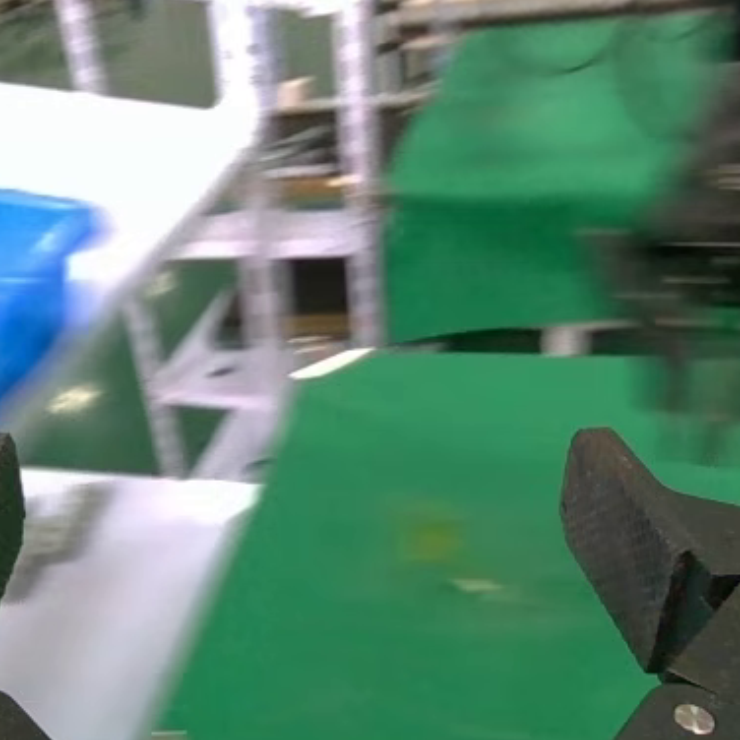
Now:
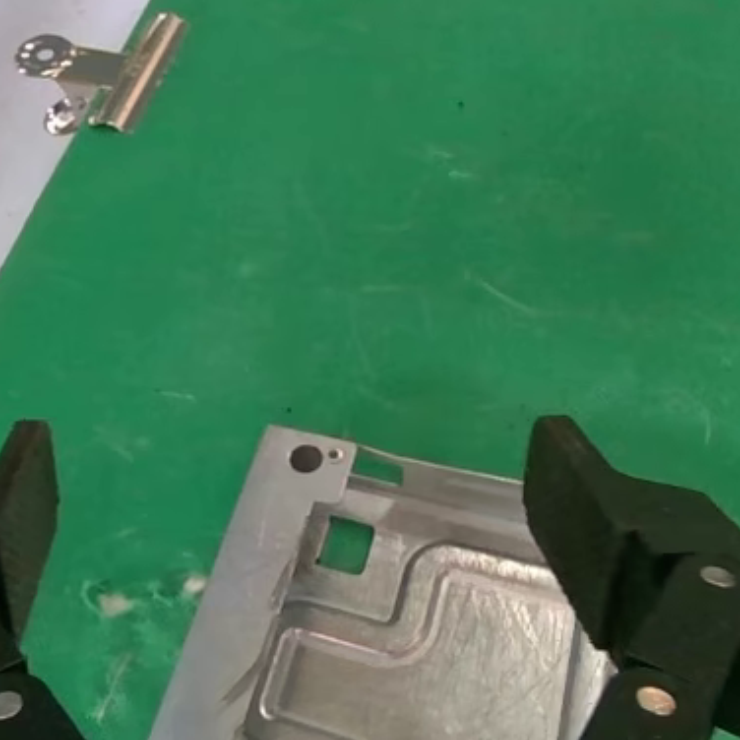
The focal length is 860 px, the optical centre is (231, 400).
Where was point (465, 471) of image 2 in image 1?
out of view
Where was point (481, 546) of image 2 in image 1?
out of view
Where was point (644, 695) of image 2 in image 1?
on the gripper
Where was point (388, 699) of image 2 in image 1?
out of view
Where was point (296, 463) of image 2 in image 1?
out of view
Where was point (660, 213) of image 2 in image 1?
out of view
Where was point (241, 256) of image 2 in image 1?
out of view
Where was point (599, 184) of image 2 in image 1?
out of view
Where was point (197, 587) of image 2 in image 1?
out of view
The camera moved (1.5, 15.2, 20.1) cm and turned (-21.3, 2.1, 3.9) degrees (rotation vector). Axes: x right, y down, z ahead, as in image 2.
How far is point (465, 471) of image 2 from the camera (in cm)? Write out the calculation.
In image 1: out of view, so can't triangulate
Depth by eye ~ 23.5 cm
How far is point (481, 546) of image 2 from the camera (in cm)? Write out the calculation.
In image 1: out of view, so can't triangulate
Depth by eye ~ 22.3 cm
